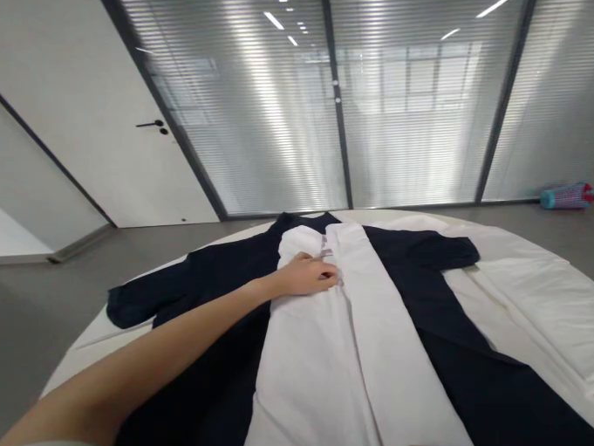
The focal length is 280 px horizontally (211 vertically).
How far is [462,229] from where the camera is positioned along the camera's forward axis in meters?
0.55

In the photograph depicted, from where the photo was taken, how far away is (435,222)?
58.6 cm

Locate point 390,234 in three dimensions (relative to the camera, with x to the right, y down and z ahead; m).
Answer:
(0.204, 0.034, 0.572)

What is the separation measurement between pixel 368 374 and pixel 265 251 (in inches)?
15.44

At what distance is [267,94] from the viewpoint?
138.72 inches

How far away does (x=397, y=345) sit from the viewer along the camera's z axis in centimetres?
30.3

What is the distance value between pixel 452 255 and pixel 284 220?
412 millimetres

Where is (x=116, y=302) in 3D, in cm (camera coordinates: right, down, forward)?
(-30.6, 18.7, 55.0)

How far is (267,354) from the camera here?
1.092ft

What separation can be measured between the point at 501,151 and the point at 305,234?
2.20m

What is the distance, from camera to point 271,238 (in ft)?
2.14

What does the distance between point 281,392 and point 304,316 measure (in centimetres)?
12.2

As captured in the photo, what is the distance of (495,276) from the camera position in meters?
0.36

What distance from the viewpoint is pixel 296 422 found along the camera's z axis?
0.25 meters

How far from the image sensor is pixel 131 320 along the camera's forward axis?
19.31 inches

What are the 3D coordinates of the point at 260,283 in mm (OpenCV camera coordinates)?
(-50, 118, 413)
